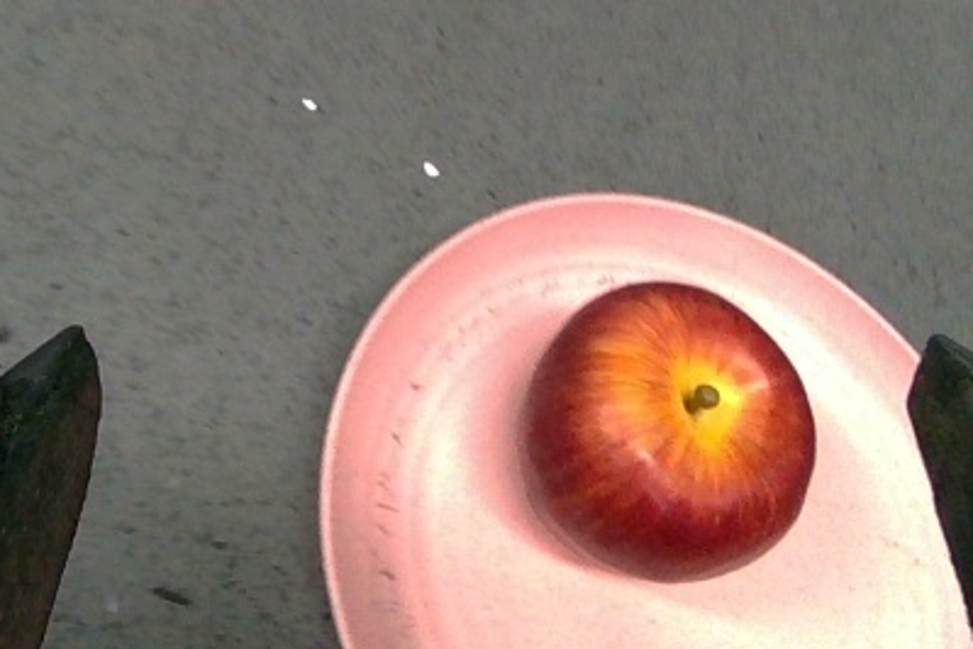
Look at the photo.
Q: The apple lands on which side, left or right, if the image is flipped side-to-side?
A: left
Q: If someone looks at this photo as it is, which side, right or left, should they search for the apple?
A: right
